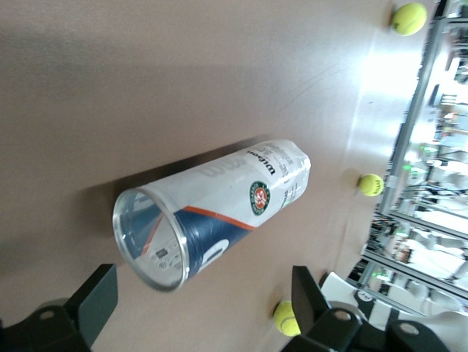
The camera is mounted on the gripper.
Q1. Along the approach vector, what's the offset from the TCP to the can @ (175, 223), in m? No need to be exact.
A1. 0.03 meters.

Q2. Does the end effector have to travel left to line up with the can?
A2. Yes.

